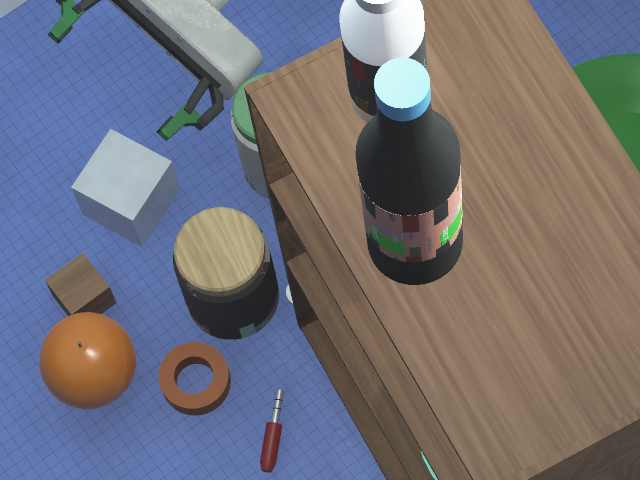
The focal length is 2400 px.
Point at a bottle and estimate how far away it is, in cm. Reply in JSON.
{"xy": [410, 179], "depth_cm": 135.1}
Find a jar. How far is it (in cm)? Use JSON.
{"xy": [226, 273], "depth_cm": 187.7}
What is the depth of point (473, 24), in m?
1.56
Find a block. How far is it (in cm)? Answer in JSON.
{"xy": [80, 288], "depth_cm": 196.1}
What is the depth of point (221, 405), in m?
1.96
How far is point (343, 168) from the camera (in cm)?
152.5
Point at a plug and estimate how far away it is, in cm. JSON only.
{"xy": [272, 436], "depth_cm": 193.1}
